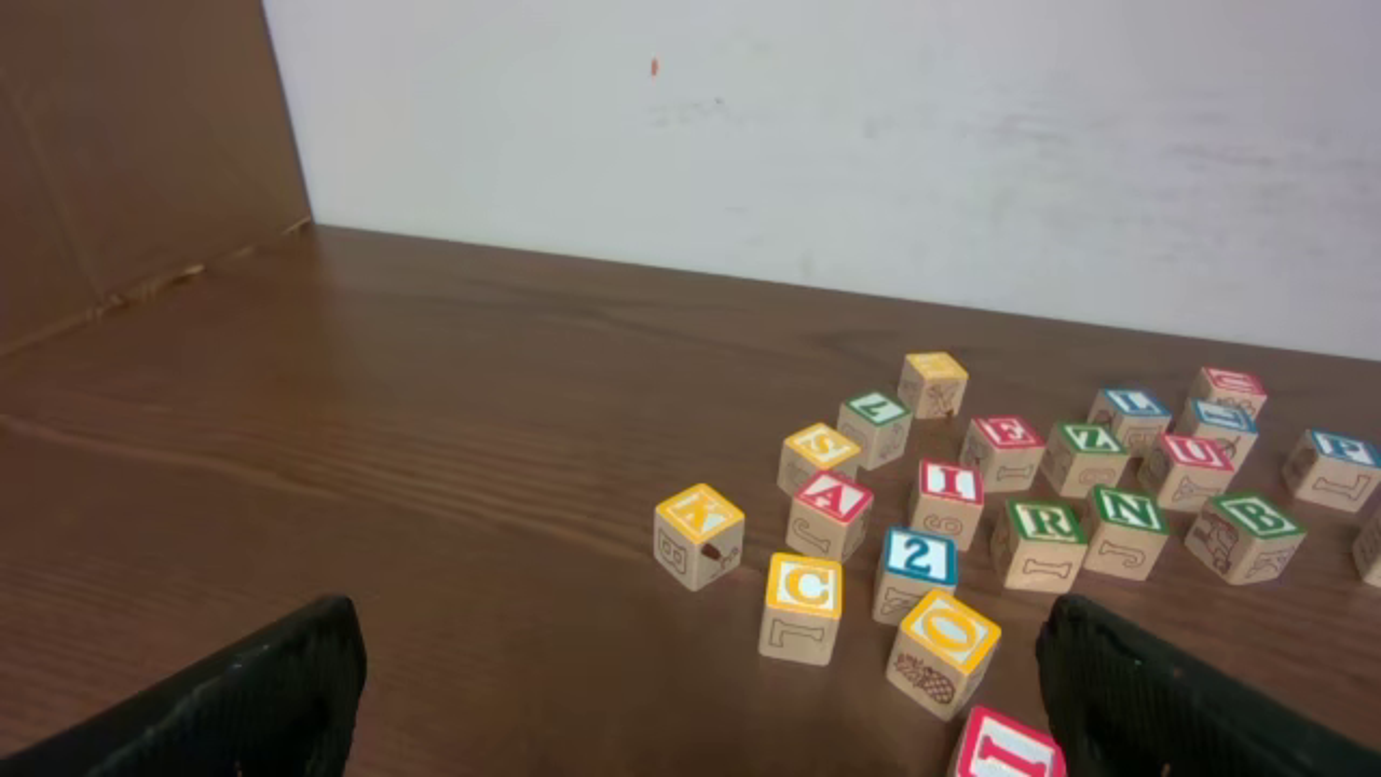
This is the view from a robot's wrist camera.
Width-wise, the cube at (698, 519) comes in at 4 centimetres.
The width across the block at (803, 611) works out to 3 centimetres.
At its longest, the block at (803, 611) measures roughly 4 centimetres.
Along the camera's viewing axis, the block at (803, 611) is 27 centimetres out.
